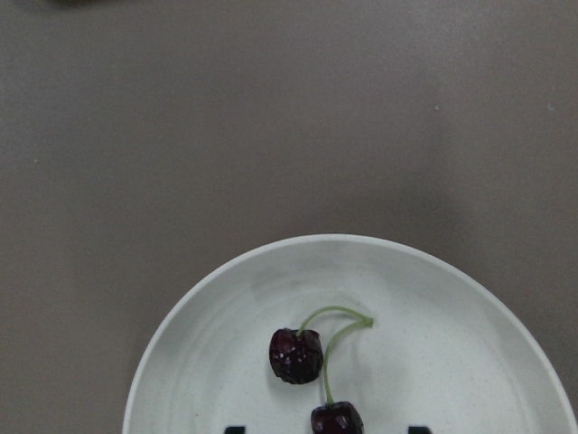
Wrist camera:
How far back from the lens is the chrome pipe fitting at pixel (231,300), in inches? This image doesn't seem to have a chrome pipe fitting in it.
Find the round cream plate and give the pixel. (226,316)
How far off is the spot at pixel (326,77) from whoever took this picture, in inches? 9 inches
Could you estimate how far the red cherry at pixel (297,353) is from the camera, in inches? 8 inches
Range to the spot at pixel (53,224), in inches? 9 inches
